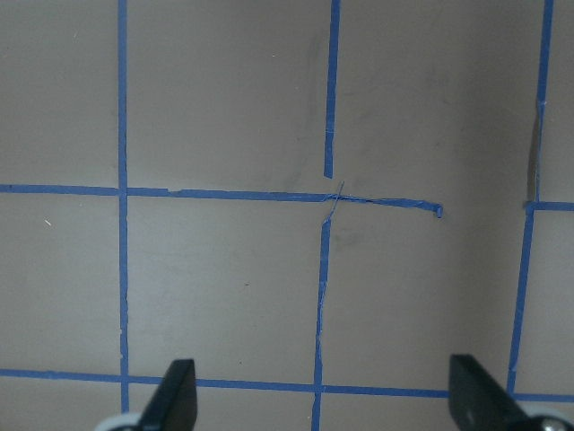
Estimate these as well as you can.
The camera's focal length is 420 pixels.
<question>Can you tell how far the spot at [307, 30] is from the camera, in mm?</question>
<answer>474 mm.</answer>
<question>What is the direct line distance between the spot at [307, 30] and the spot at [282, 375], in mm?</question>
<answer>413 mm.</answer>
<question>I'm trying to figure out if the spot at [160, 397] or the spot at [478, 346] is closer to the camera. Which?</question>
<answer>The spot at [160, 397].</answer>
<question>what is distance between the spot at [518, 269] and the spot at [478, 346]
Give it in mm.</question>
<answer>105 mm.</answer>
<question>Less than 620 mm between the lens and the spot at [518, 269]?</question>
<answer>Yes.</answer>
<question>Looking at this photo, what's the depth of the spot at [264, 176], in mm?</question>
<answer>493 mm.</answer>
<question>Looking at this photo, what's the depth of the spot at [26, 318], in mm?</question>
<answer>520 mm.</answer>
